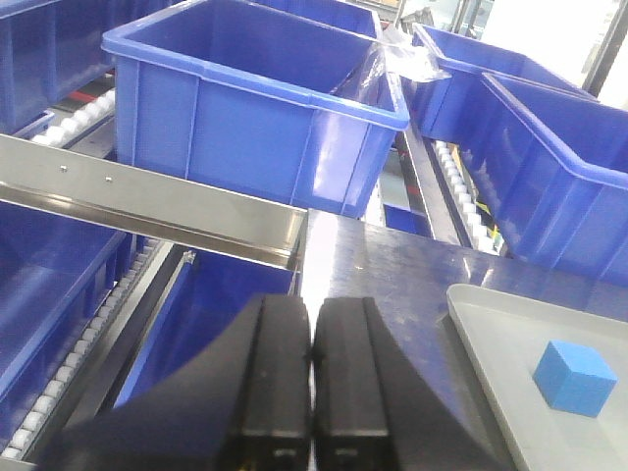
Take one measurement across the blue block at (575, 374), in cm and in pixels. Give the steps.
Physical size ≈ 4.9 cm
Edges: (565, 411), (584, 346)
Size in the image = √((584 - 565)² + (411 - 346)²) = 68 px
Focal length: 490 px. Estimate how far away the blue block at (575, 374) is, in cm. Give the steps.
Distance from the camera = focal length · physical size / size in the image = 490 · 4.9 / 68 = 35.3 cm
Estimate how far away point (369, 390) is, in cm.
8.2
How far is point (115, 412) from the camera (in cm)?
6.7
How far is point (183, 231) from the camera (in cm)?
62.8
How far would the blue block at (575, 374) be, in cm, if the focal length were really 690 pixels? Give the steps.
Distance from the camera = focal length · physical size / size in the image = 690 · 4.9 / 68 = 49.7 cm
